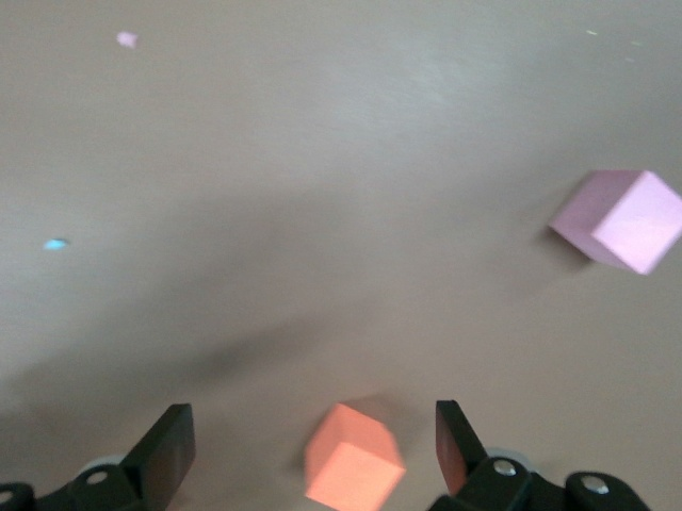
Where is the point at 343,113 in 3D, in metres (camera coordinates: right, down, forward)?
(0.000, -0.118, 0.339)

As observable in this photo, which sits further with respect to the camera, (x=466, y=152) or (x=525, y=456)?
(x=525, y=456)

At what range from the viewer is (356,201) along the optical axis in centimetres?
35.5

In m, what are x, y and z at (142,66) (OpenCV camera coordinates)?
(-0.156, -0.148, 0.317)

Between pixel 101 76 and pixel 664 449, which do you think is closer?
pixel 101 76

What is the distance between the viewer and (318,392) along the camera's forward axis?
15.36 inches

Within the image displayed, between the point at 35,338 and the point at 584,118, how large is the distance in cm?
51.4

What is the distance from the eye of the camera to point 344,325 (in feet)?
1.241

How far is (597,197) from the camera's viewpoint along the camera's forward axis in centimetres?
34.2

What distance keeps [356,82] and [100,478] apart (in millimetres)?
314

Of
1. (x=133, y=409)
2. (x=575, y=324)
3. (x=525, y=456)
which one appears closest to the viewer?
(x=133, y=409)

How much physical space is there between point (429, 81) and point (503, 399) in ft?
1.015

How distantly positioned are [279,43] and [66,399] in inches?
14.13

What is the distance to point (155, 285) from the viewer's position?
0.354 m

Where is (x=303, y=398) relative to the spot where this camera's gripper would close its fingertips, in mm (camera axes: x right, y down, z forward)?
(-27, 75, 226)

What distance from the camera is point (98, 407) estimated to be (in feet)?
1.213

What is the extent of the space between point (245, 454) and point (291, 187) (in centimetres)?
25.9

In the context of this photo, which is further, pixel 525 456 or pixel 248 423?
pixel 525 456

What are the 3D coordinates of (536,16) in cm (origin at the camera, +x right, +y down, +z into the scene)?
(16.0, -19.9, 33.7)

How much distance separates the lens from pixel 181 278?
13.97 inches

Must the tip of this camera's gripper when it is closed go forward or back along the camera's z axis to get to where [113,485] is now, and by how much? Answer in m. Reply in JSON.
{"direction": "back", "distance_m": 0.065}

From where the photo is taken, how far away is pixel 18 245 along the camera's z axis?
33.6 cm

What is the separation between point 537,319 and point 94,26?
45.1cm

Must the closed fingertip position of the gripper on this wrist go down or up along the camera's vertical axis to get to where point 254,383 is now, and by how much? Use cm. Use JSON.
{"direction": "down", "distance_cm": 5.8}

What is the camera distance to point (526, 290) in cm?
38.7

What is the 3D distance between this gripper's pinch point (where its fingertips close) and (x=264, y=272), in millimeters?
210

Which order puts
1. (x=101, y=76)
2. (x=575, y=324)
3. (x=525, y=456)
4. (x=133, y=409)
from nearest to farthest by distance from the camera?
(x=101, y=76) → (x=133, y=409) → (x=575, y=324) → (x=525, y=456)
